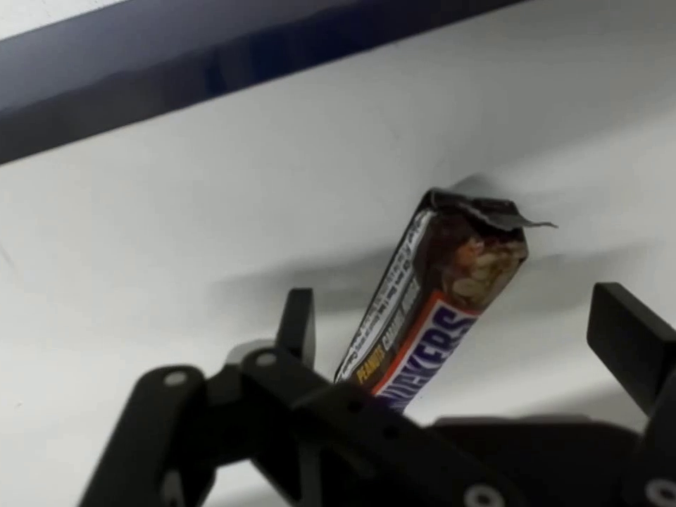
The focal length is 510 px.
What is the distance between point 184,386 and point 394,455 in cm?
4.8

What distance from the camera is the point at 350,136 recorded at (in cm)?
12.6

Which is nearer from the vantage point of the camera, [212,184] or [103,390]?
[212,184]

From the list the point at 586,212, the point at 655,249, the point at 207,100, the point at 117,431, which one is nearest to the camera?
the point at 117,431

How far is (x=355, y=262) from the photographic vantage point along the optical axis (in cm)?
15.9

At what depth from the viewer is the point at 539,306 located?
7.73 inches

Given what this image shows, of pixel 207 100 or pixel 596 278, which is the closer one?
pixel 207 100

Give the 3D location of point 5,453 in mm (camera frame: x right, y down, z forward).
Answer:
(-128, 77, 203)

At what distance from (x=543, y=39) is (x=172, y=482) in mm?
118

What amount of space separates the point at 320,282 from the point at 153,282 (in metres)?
0.049

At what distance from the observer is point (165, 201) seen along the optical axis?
0.130 m

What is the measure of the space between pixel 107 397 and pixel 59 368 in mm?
24

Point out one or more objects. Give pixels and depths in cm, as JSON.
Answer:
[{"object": "bar", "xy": [427, 316], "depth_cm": 15.1}]

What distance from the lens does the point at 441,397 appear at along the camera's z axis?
237mm

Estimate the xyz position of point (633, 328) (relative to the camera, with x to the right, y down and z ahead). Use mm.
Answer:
(76, 19, 130)

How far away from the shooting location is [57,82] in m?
0.133

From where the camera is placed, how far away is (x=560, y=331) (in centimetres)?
21.2

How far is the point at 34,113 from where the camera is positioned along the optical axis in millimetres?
125
